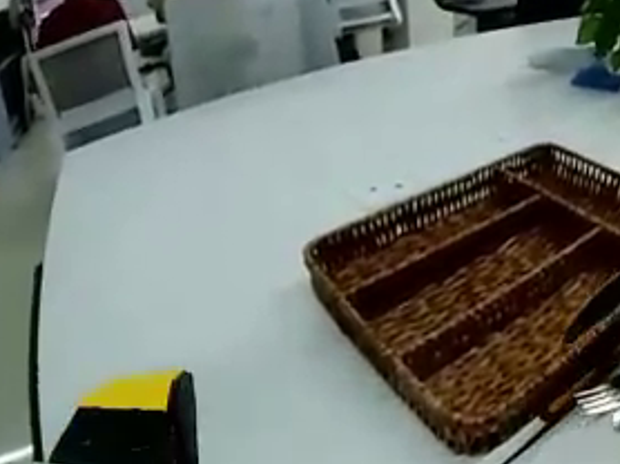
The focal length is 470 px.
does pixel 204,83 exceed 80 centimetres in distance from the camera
yes

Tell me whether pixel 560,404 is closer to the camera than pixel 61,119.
yes

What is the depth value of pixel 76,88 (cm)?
approx. 174.2 centimetres

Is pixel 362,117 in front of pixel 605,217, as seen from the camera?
no

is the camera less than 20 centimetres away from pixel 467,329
no

